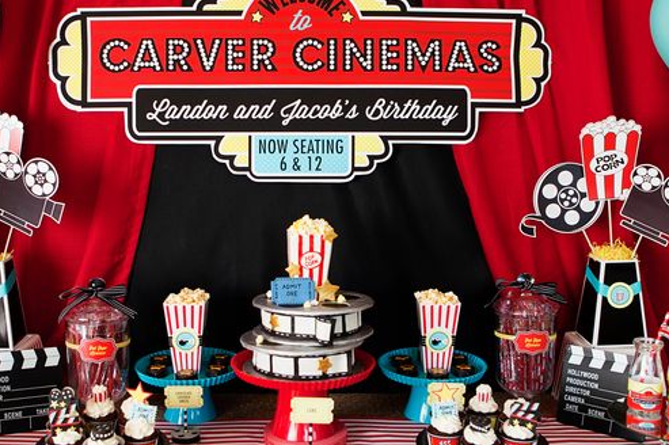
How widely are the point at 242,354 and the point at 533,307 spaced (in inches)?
41.9

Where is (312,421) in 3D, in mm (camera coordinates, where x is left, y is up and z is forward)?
(65, -586, 2179)

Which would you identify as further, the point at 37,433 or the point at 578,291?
the point at 578,291

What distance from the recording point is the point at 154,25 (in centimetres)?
272

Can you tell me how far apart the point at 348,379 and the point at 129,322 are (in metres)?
0.97

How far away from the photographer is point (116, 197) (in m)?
2.75

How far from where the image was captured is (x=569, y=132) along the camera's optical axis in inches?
112

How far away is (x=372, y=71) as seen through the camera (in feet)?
9.16

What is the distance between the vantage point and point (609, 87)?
9.16 ft

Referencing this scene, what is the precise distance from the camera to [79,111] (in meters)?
2.72

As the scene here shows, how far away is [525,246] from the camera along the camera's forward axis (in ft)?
9.38

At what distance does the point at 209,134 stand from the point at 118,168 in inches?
14.5

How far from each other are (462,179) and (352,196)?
16.8 inches

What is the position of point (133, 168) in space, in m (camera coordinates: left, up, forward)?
(0.77, 0.20, 2.75)

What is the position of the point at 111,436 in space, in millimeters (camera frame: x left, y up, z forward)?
(617, -592, 2021)

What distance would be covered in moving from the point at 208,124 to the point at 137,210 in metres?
0.43

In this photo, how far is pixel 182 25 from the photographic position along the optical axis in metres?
2.73

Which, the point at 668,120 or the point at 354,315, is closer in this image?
the point at 354,315

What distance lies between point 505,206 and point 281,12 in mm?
1138

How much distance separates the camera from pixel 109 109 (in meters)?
2.72
